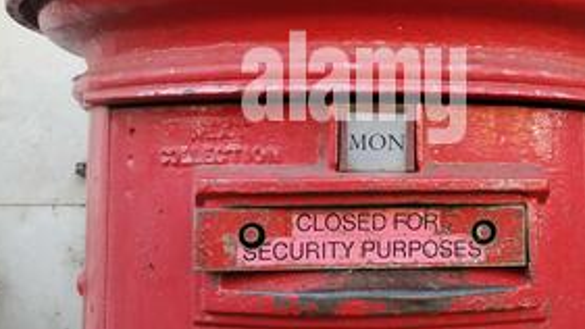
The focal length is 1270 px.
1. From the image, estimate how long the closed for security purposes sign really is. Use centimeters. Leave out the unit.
26.8
